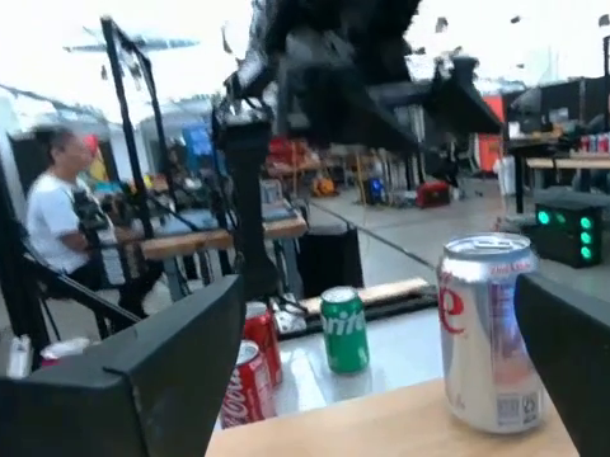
Which direction, right or left, would you tug the silver Diet Coke can at (494, 392) to get it nearer the middle of the image?
=> left
On which side of the red Coca-Cola can at (249, 406), left or right as the camera sees it, should a brace go so it doesn't tip when the gripper pulls it sideways?
=> right
Should a gripper that must stay clear of the silver Diet Coke can at (494, 392) avoid moving left from the red Coca-Cola can at (249, 406), as seen by the camera?
=> no
